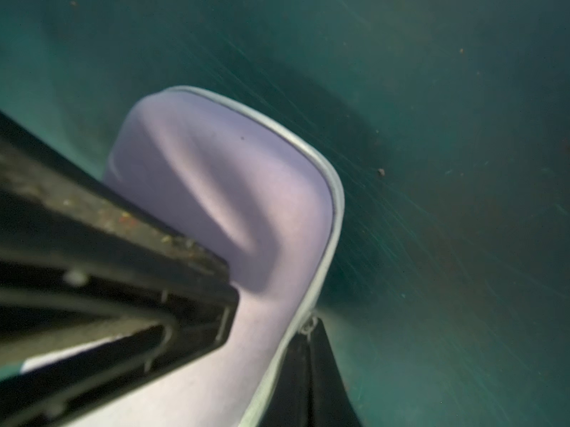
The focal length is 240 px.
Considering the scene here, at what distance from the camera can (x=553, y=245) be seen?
3.76 inches

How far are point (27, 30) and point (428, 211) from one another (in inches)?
8.12

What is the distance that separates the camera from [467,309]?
10.5 cm

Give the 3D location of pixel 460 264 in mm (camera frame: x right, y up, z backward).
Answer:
(79, -21, -103)

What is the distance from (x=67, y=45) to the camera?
4.70 inches

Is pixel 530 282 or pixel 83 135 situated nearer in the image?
pixel 530 282

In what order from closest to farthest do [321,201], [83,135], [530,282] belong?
1. [321,201]
2. [530,282]
3. [83,135]

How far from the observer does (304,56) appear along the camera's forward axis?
0.10 meters

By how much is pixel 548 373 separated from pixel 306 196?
13.7 centimetres

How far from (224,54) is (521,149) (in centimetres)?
13.4

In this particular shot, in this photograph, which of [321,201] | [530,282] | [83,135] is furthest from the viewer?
[83,135]

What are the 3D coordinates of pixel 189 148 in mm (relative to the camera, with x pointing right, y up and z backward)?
(-32, 21, -82)

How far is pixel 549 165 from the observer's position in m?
0.09

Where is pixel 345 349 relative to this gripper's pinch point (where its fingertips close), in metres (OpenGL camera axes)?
(0.022, -0.015, -0.020)

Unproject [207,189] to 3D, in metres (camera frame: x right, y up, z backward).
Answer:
(-0.025, 0.008, -0.081)

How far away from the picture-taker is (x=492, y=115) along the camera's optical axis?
0.09m

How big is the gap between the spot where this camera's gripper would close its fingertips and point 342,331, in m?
0.03

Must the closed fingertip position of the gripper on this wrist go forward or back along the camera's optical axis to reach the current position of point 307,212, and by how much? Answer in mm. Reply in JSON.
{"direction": "back", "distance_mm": 21}

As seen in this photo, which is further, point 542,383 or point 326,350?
point 542,383

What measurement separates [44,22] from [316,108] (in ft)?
0.45

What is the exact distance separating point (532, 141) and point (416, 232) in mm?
58

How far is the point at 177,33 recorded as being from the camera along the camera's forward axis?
0.11 meters

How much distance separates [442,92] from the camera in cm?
9.5

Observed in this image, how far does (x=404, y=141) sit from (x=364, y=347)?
0.09 metres

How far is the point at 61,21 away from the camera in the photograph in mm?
118

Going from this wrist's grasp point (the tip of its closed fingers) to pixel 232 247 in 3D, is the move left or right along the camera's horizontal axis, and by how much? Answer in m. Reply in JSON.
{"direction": "left", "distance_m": 0.024}

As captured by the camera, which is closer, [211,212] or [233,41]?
[211,212]
